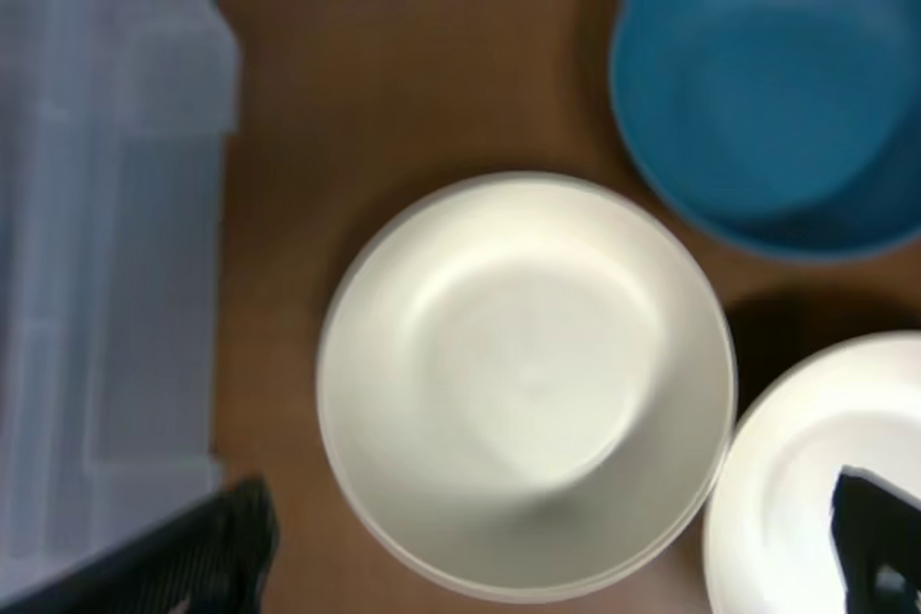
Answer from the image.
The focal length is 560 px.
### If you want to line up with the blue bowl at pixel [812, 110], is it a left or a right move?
right

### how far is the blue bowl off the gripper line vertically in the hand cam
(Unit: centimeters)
up 4 cm

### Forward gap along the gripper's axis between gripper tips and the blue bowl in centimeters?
29 cm

